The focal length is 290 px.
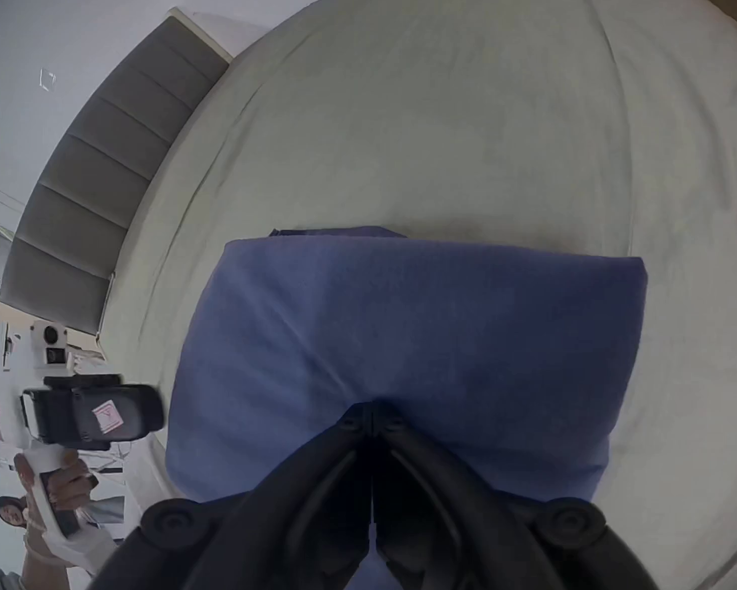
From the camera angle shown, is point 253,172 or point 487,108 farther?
point 253,172

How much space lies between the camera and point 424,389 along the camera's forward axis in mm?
106

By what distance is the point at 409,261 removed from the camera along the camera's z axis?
0.121 m

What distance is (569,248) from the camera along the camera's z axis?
0.365 feet

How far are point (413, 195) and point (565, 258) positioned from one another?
0.314 feet

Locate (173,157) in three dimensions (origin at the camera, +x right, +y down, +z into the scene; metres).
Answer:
(-0.499, -0.347, 0.560)

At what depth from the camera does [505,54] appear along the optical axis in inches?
6.31

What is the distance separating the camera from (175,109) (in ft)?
2.227

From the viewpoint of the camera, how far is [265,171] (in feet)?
0.849

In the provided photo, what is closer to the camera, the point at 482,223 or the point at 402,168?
the point at 482,223

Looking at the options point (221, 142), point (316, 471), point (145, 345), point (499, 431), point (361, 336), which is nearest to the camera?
point (316, 471)

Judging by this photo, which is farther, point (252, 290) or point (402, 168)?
point (402, 168)

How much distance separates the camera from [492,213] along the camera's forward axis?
13.5cm

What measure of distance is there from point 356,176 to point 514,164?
0.353 ft

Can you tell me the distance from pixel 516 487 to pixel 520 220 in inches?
4.75

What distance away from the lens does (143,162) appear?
631 mm

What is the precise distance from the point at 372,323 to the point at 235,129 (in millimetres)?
414

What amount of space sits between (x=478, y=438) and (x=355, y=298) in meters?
0.077

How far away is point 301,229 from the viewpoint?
0.661 feet

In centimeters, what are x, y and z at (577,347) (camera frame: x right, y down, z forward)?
(7.7, 2.0, 8.6)

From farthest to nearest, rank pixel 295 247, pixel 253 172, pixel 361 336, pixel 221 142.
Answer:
pixel 221 142, pixel 253 172, pixel 295 247, pixel 361 336

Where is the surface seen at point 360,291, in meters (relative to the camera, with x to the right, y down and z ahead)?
(-0.003, -0.002, 0.125)

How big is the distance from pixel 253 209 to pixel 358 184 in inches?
4.59
